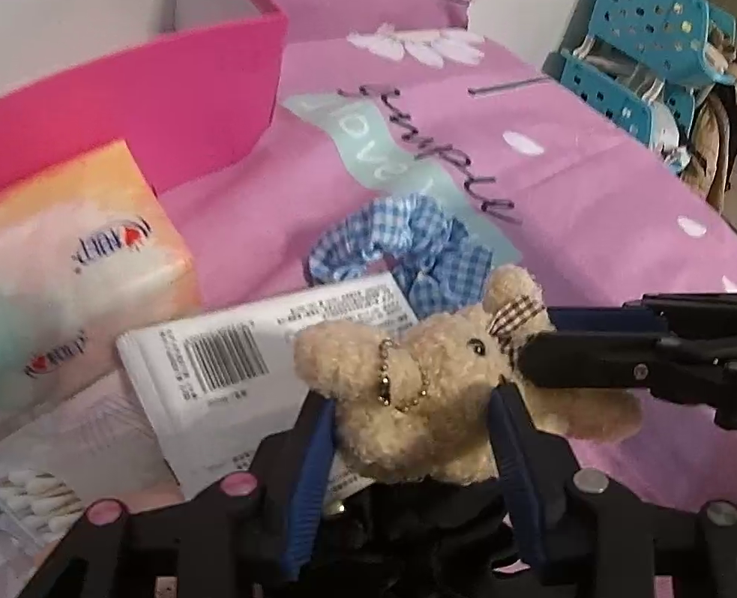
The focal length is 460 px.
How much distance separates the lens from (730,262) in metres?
0.29

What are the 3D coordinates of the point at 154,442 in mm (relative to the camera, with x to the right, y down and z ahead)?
(-73, 48, 139)

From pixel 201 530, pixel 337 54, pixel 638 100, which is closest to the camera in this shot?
pixel 201 530

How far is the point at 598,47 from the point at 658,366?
30.68 inches

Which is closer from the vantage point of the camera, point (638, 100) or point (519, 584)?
point (519, 584)

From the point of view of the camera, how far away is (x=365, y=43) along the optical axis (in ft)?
1.18

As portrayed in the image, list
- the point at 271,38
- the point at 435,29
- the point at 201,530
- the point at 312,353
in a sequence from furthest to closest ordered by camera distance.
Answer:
the point at 435,29 > the point at 271,38 > the point at 312,353 > the point at 201,530

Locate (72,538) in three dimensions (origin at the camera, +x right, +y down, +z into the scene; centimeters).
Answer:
(-5.2, 4.1, 5.9)

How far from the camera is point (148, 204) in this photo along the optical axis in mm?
157

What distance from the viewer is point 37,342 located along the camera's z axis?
0.12 metres

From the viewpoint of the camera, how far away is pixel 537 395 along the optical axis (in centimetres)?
12.3

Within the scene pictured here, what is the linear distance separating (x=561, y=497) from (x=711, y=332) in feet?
0.34

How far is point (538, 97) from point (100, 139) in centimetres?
34.7

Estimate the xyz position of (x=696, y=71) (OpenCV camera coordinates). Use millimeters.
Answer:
(503, -356, 521)

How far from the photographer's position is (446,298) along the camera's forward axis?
18.5 cm

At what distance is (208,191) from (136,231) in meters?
0.07

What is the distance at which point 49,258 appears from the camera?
0.430ft

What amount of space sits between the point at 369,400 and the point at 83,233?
0.383ft

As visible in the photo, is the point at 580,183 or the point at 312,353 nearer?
the point at 312,353

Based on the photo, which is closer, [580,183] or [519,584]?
[519,584]

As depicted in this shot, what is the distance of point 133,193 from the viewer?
0.517 ft

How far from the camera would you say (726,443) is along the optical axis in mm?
190

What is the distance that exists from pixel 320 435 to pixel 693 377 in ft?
0.30
